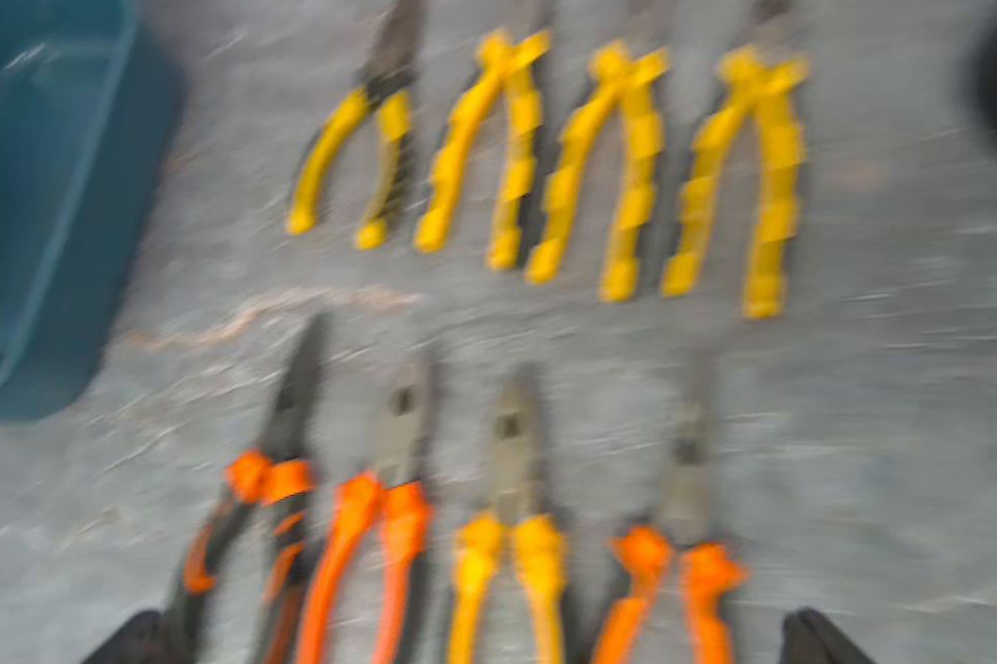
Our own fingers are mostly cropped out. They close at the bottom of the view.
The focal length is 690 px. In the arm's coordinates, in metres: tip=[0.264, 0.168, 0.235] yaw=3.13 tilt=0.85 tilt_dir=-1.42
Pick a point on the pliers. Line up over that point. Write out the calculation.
Pliers: at (384, 83)
Spot straight below the gripper: (563, 591)
Error right in the image ≈ -0.090 m
Error up in the image ≈ 0.244 m
Image right, in the arm's axes = (cos(yaw), sin(yaw)) = (cos(3.13), sin(3.13)) = (-1.000, 0.012)
Image up, in the arm's axes = (-sin(yaw), cos(yaw)) = (-0.012, -1.000)
Move = error right · image right + error up · image up = -0.090 · (-1.000, 0.012) + 0.244 · (-0.012, -1.000) = (0.087, -0.245) m
New position = tip + move = (0.264, 0.168) + (0.087, -0.245) = (0.351, -0.077) m
Distance to move = √(0.087² + (-0.245)²) = 0.260 m
Already lined up (within 0.02 m)? 0.260 ≥ 0.02, so no
